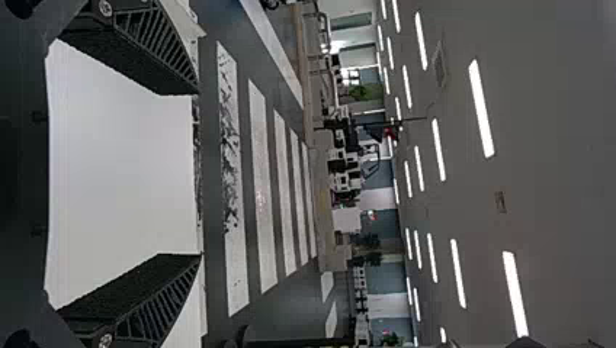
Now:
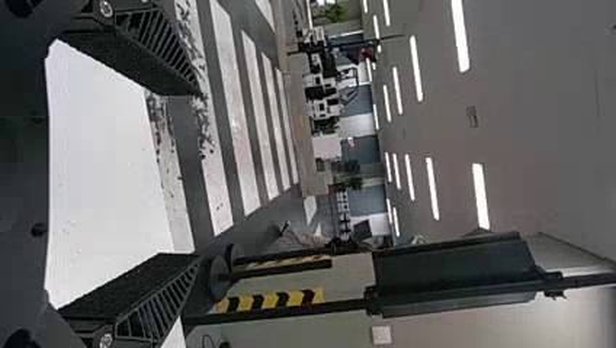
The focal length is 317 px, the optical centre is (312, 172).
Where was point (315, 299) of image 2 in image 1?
out of view
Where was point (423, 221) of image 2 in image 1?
[447, 307]
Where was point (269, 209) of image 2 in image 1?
[286, 285]
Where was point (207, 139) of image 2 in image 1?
[232, 213]
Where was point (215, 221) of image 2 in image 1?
[231, 299]
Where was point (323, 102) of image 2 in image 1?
[344, 175]
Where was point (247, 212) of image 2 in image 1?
[264, 289]
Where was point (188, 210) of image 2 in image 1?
[205, 288]
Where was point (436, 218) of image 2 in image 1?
[462, 306]
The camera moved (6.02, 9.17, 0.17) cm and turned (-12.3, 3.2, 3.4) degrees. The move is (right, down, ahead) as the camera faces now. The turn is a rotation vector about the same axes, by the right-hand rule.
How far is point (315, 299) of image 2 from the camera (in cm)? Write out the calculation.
Match in image 1: out of view, so can't triangulate
Depth by eye ~ 223.9 cm
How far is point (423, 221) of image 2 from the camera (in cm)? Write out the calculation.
Match in image 1: (447, 307)
Lens distortion: small
Without the rotation = (447, 307) rotated by (12.3, -3.2, -3.4) degrees = (424, 223)
Disparity in y = 223 - 221 = 2 px, too small to triangulate
Depth by eye ~ 764.5 cm
